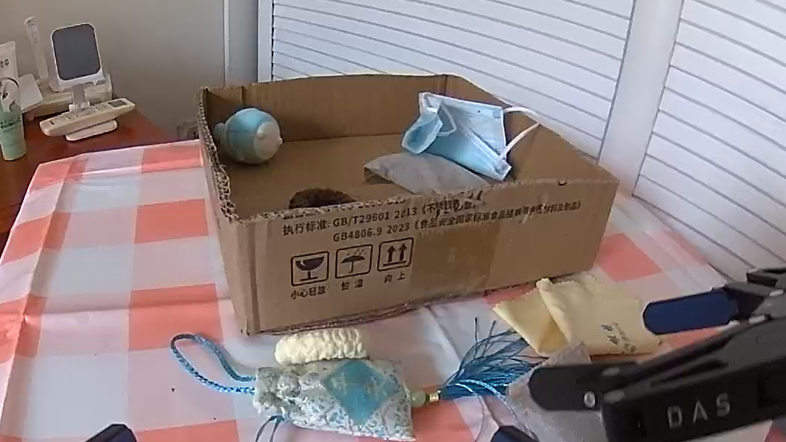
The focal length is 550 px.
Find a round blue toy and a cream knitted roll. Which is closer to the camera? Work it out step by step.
Round blue toy: pixel (250, 133), depth: about 41.7 cm
Cream knitted roll: pixel (323, 346), depth: about 26.3 cm
Comparison: 26.3 < 41.7
Closer: cream knitted roll
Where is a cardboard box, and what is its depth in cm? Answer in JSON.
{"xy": [415, 279], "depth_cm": 31.2}
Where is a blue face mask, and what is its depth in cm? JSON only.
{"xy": [455, 133], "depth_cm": 43.2}
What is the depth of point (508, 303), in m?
0.332
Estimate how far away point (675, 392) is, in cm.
13.1
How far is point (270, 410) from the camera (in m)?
0.245
